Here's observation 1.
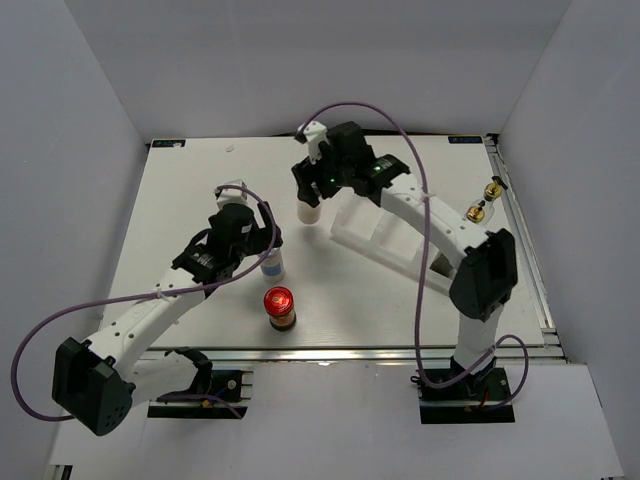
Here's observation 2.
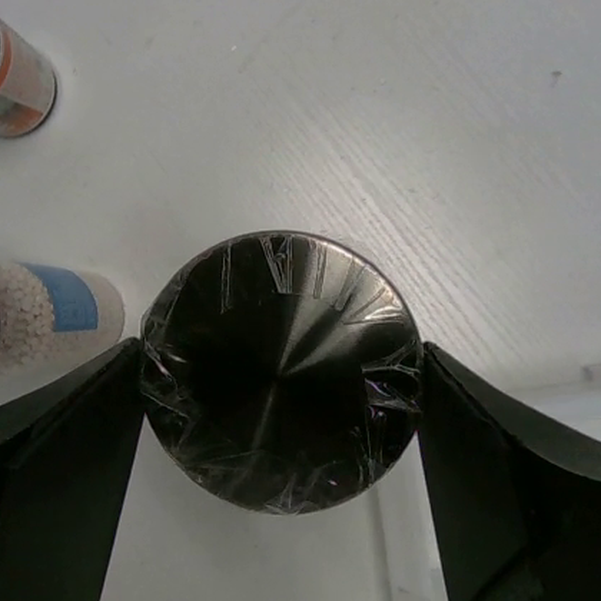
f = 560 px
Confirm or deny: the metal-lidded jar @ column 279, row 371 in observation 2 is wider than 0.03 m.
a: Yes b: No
a

